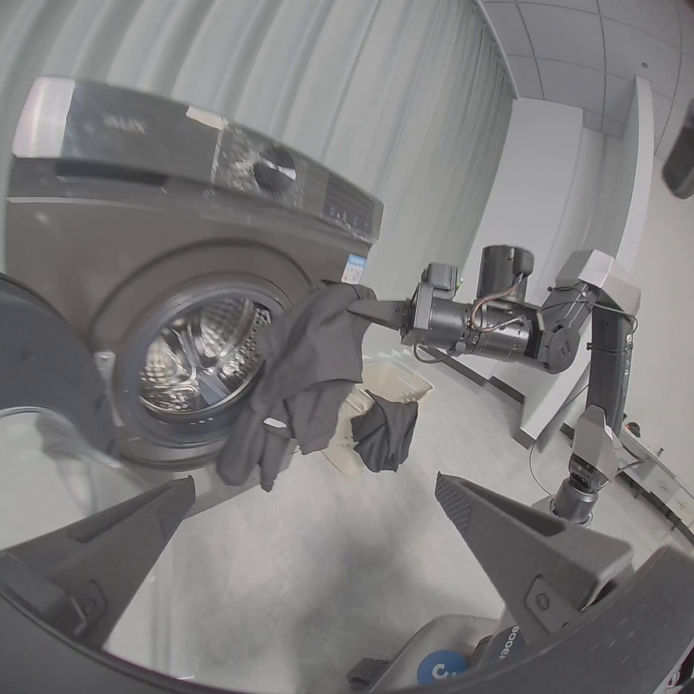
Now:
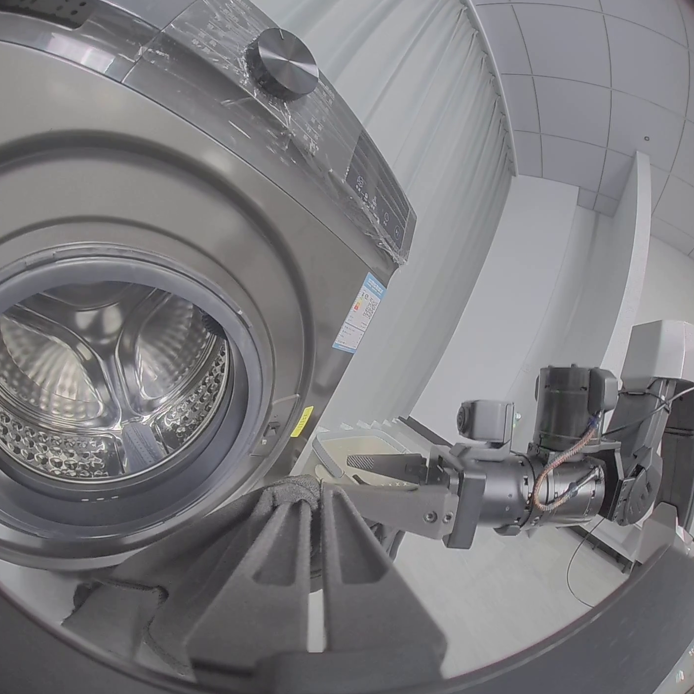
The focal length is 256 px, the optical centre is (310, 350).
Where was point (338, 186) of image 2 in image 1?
[318, 219]
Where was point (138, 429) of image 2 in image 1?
[209, 377]
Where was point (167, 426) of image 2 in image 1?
[228, 372]
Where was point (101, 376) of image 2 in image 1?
[180, 347]
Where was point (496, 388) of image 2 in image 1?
hidden
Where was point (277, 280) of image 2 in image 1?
[292, 277]
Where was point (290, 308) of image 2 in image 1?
[303, 289]
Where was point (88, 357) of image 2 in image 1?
[169, 335]
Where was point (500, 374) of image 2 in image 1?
hidden
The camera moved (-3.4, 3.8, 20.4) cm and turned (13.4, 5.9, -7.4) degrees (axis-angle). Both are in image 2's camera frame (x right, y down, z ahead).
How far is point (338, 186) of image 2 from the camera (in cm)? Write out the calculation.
Same point in image 1: (318, 219)
Lens distortion: too large to triangulate
Estimated depth: about 21.6 cm
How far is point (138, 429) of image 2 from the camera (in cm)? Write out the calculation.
Same point in image 1: (209, 377)
Lens distortion: too large to triangulate
Estimated depth: about 46.0 cm
